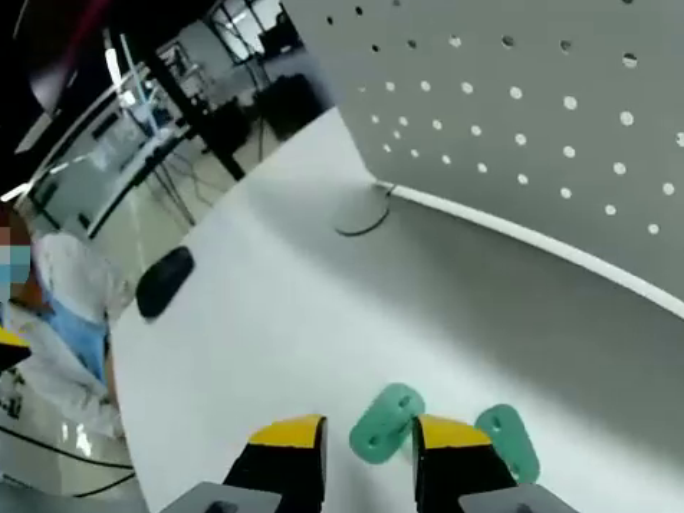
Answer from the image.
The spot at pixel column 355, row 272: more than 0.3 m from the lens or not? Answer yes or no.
no
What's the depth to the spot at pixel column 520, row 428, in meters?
roughly 0.103 m
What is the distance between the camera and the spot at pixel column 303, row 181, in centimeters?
roughly 33.7 cm
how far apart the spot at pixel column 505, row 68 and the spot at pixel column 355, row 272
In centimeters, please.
roughly 16.3 cm
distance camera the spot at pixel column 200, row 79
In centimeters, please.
roughly 351.4 cm
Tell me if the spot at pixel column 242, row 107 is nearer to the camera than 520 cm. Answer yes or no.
yes
